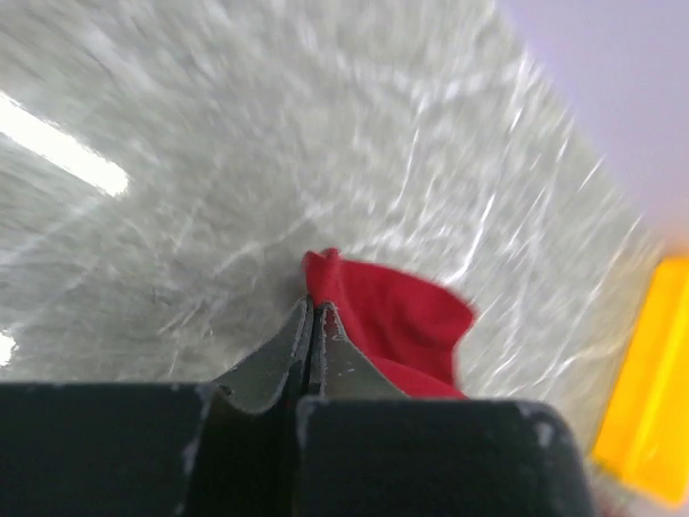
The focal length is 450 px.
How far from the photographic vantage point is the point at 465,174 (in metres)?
0.481

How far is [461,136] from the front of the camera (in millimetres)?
472

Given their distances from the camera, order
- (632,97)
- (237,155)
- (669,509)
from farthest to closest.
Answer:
1. (669,509)
2. (632,97)
3. (237,155)

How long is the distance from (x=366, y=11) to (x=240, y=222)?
8.63 inches

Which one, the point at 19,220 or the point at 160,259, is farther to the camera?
the point at 160,259

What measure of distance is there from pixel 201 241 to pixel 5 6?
0.596ft

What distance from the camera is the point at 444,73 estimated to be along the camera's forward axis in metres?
0.450

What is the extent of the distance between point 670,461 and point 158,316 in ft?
2.998

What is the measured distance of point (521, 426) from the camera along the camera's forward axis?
0.107 feet

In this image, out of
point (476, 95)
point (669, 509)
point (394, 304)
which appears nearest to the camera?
point (394, 304)

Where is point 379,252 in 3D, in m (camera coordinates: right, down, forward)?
(0.034, -0.006, 0.428)

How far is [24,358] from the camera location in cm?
27.9

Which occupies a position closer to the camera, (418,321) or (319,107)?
(319,107)

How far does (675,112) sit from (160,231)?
564mm

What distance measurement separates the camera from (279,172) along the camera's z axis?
14.27 inches

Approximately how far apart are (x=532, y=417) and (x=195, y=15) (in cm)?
35.7

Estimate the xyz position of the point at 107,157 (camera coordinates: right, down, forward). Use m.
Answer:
(-0.159, -0.068, 0.293)

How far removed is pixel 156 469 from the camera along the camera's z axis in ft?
0.099

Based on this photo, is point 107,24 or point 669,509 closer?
point 107,24

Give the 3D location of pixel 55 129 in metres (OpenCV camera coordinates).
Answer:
(-0.183, -0.082, 0.275)

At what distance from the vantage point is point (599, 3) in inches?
17.18

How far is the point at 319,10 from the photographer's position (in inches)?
14.42

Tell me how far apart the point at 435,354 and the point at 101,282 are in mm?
293
